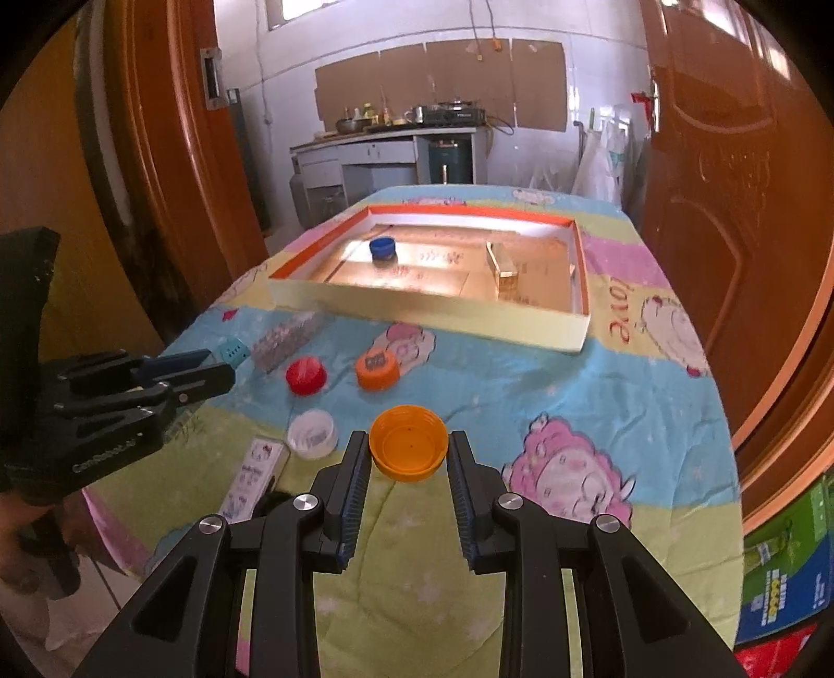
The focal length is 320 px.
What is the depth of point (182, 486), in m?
0.167
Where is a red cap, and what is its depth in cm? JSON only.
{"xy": [306, 376], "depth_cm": 22.2}
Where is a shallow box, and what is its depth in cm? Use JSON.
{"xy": [432, 312], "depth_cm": 25.1}
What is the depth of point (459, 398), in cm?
20.4
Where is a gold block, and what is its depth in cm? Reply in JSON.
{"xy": [503, 266], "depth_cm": 28.7}
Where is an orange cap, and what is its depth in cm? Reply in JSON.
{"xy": [409, 443], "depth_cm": 11.6}
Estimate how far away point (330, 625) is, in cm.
10.8
